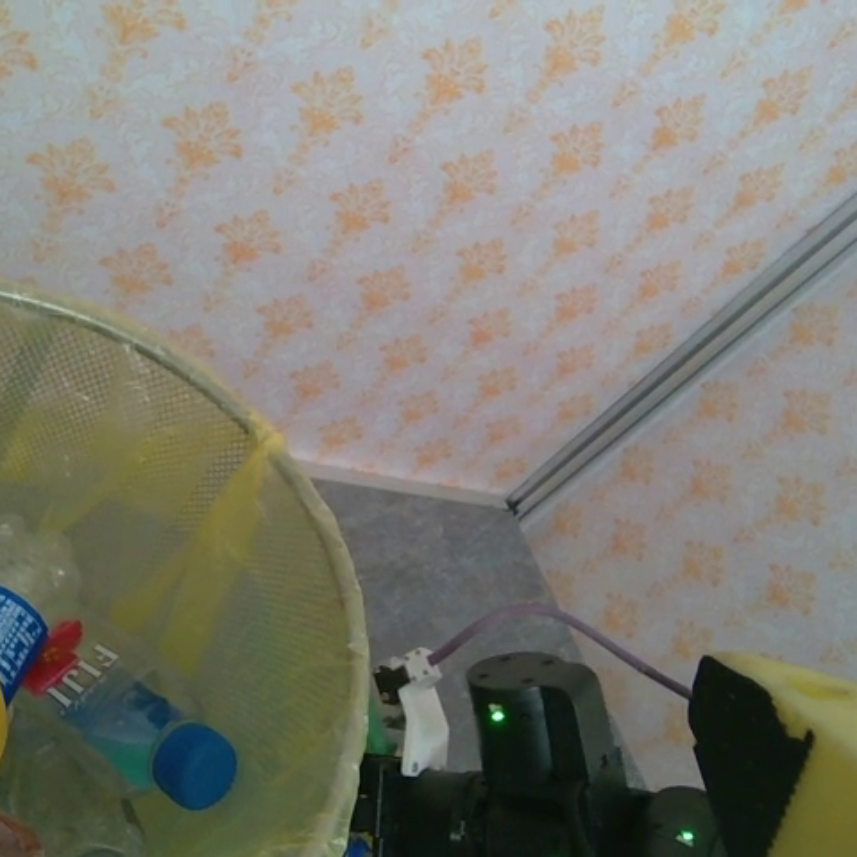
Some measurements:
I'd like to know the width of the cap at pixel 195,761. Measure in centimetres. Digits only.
3
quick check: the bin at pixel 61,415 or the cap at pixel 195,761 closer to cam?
cap
